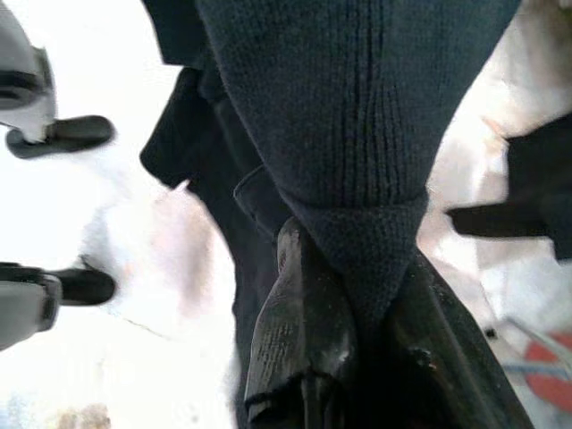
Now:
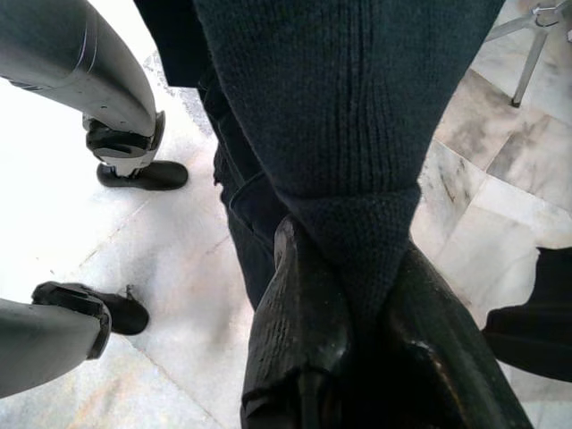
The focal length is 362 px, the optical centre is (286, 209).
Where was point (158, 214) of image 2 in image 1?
[92, 174]
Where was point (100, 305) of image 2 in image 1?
[39, 271]
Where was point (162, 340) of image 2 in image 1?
[134, 299]
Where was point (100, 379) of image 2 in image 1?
[82, 352]
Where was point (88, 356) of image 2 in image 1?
[39, 326]
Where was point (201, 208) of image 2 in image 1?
[138, 158]
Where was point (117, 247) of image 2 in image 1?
[57, 219]
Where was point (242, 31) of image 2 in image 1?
on the gripper
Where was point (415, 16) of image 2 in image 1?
on the gripper
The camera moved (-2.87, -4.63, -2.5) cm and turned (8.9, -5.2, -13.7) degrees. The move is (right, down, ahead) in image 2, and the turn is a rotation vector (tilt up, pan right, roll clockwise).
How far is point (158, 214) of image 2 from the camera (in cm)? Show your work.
In image 1: (92, 174)
Lens distortion: small
With the camera's turn undone = (92, 174) rotated by (-8.9, 5.2, 13.7) degrees = (141, 191)
Disparity in y = 191 - 214 = -23 px
Pixels from centre = 191 - 209 = -18 px
Depth = (focal length * move down - pixels from centre * move ahead) / disparity = (362 * (-4.63) - (-18) * (-2.5)) / (-23) = (-1676.06 - 45) / (-23) = -1721.06 / (-23) = 74.8 cm
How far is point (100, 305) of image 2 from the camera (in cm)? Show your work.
In image 1: (39, 271)
Lens distortion: small
With the camera's turn undone = (39, 271) rotated by (-8.9, 5.2, 13.7) degrees = (65, 269)
Disparity in y = 269 - 305 = -36 px
Pixels from centre = 269 - 209 = 60 px
Depth = (focal length * move down - pixels from centre * move ahead) / disparity = (362 * (-4.63) - 60 * (-2.5)) / (-36) = (-1676.06 - (-150)) / (-36) = -1526.06 / (-36) = 42.4 cm
